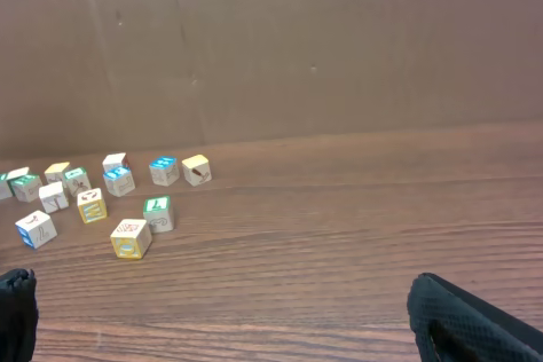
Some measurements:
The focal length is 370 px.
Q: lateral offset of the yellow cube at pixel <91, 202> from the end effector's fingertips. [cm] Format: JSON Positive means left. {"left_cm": 18.0}
